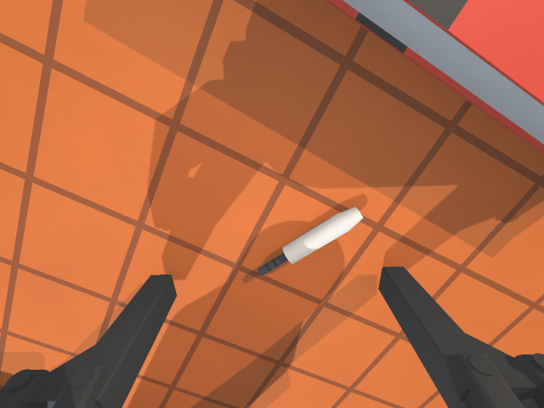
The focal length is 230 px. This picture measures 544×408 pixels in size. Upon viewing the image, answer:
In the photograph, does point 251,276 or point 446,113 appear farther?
point 251,276

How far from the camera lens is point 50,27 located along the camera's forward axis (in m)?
0.071

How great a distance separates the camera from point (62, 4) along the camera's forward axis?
0.069 metres

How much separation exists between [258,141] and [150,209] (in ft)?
0.163

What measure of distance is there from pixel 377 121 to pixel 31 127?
0.391 feet

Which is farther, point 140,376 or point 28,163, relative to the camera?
point 140,376

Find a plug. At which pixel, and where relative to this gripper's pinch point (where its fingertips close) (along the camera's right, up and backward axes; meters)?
(314, 239), offset (0.014, 0.019, 0.009)

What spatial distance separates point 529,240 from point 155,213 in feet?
0.492

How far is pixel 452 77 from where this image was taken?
74 mm

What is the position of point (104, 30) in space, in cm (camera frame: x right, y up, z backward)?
(-5.1, 5.3, -7.2)

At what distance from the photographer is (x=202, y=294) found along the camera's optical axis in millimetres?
104

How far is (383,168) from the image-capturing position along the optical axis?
8.5 cm

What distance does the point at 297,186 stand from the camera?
0.087 meters

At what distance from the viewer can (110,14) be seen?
0.230 feet

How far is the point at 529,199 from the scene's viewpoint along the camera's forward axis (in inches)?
3.48

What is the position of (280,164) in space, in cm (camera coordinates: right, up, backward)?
(0.3, 1.4, -8.5)

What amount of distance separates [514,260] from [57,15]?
0.610 feet

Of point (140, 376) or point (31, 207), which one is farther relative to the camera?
point (140, 376)
